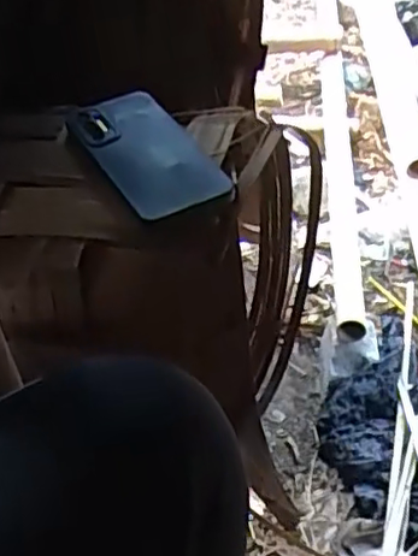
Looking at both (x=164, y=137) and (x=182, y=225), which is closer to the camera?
(x=182, y=225)

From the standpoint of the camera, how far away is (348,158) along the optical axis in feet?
6.455

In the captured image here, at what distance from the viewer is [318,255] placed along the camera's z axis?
5.622 ft

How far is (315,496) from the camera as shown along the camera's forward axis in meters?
1.313

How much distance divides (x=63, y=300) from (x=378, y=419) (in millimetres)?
977

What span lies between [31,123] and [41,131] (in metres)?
0.020

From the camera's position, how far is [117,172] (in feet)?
1.810

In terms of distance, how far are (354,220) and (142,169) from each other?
4.306ft

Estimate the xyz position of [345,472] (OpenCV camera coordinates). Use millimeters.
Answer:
(252, 359, 1318)

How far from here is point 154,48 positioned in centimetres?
93.5

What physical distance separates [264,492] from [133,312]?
23.1 centimetres

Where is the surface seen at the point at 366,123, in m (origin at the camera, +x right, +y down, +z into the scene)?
(0.429, -0.416, 2.041)

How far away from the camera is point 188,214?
52.0cm

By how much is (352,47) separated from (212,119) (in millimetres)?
1855

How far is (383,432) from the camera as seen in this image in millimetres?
1350

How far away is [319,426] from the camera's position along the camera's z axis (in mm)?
1379

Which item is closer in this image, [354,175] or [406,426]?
[406,426]

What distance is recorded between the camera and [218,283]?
0.531 m

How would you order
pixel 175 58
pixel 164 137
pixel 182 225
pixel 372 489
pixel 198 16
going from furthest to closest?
pixel 372 489
pixel 175 58
pixel 198 16
pixel 164 137
pixel 182 225

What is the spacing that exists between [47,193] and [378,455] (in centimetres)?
95.7

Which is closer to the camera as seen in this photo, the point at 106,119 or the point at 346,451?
the point at 106,119

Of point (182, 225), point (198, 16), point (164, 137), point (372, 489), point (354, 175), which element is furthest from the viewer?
point (354, 175)

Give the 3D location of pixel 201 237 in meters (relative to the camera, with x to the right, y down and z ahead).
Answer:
(-0.005, -0.028, 0.523)
